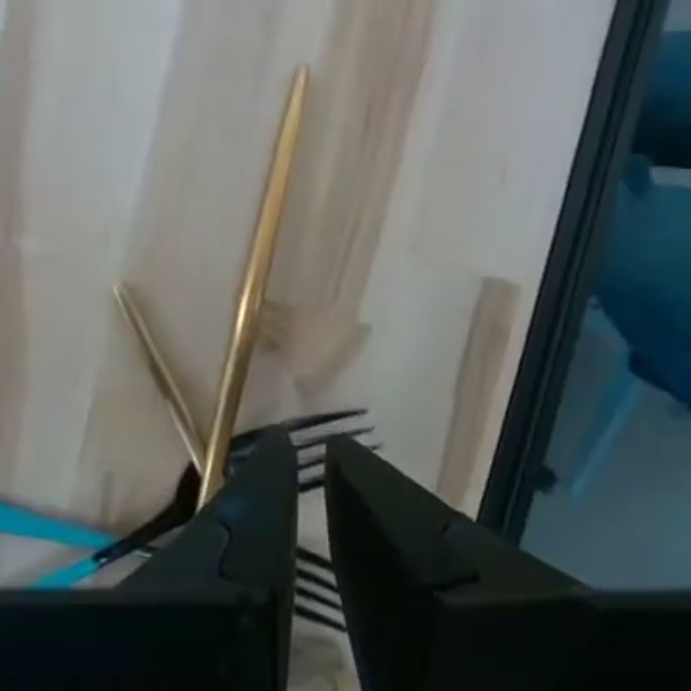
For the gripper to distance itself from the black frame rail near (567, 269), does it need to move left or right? Left
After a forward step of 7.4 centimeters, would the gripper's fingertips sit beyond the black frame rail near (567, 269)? No
